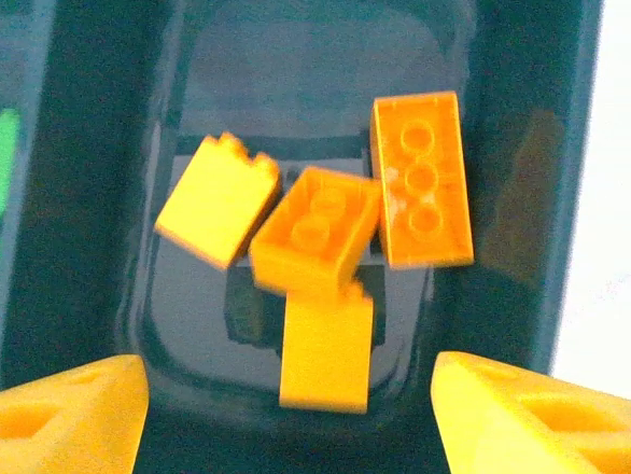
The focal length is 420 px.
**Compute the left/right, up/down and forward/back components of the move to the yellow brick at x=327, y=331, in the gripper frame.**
right 15 mm; down 32 mm; forward 52 mm

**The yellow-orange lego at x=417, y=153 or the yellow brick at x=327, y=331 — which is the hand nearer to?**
the yellow brick

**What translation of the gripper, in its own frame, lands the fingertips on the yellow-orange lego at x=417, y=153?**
right 50 mm; up 23 mm; forward 89 mm

